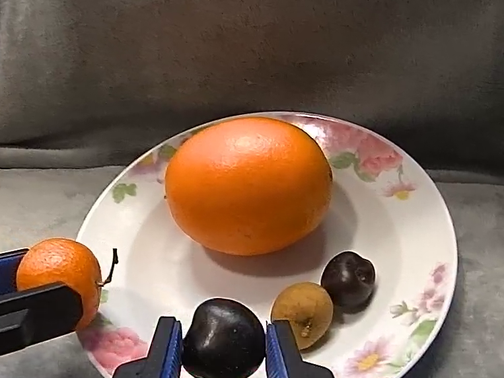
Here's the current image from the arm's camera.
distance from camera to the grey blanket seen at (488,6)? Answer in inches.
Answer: roughly 5.5 in
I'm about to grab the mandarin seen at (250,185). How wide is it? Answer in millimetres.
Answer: roughly 74 mm
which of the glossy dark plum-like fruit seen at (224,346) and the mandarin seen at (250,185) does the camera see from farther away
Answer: the mandarin
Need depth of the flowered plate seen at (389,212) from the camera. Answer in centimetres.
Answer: roughly 18.8 cm
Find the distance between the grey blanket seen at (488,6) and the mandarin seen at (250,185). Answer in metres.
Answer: roughly 0.146 m
